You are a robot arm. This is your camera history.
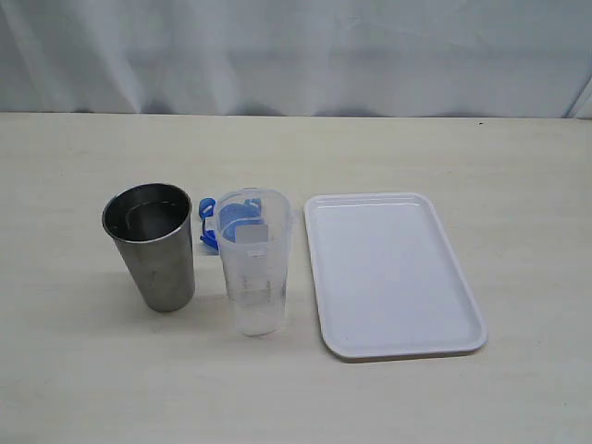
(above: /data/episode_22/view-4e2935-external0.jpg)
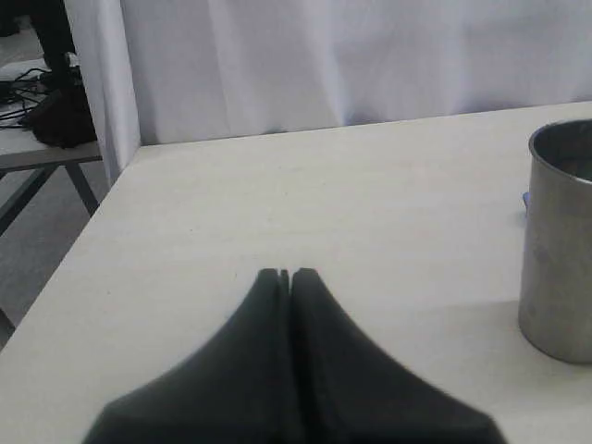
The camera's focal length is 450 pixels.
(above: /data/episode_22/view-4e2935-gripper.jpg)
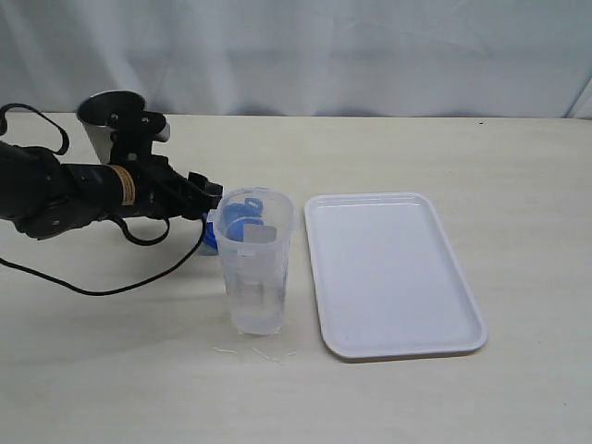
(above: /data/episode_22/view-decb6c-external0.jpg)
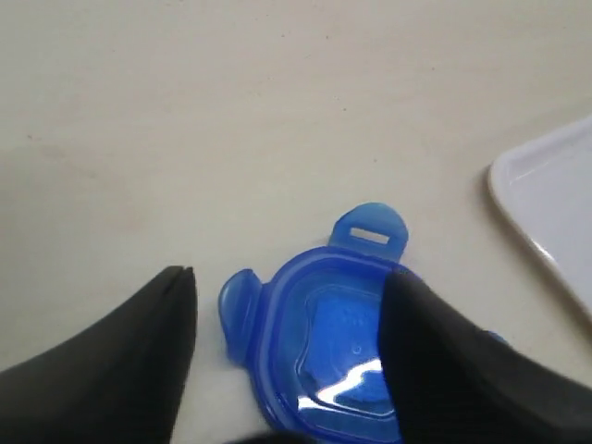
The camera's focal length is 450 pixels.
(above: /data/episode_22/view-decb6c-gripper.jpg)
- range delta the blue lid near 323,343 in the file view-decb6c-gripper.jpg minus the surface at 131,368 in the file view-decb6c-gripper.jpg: 0.096 m
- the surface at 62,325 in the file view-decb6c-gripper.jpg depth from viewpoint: 0.168 m
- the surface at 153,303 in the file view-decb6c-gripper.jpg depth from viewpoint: 0.093 m
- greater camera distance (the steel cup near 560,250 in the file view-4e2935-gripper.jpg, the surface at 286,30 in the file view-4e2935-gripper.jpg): the surface at 286,30 in the file view-4e2935-gripper.jpg
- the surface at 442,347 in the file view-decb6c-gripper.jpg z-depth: 0.087 m
